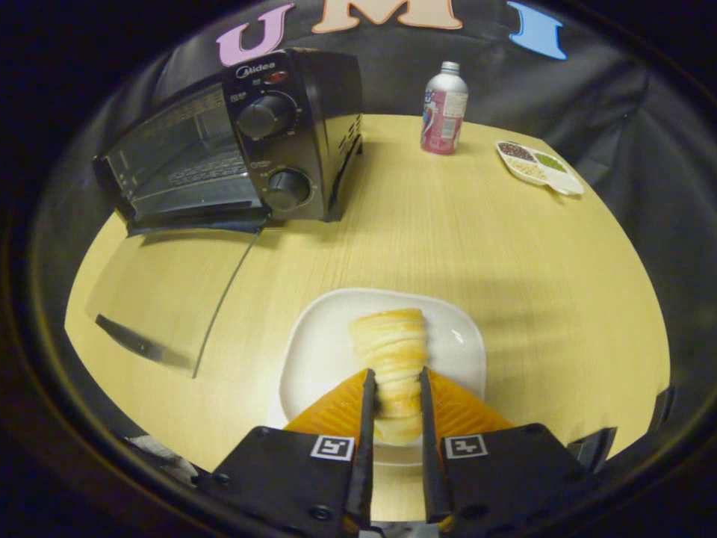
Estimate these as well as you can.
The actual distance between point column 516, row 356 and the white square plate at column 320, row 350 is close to 6.1 in.
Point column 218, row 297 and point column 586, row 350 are 14.4 in apart.
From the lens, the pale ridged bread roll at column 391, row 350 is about 5.6 in away.
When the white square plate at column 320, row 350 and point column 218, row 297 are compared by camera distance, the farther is point column 218, row 297.
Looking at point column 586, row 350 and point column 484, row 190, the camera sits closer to point column 586, row 350.
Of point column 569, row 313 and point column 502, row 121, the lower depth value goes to point column 569, row 313.
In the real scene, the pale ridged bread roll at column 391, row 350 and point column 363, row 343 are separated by 0.8 in, point to point.
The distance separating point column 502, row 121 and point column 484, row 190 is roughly 16.3 in.
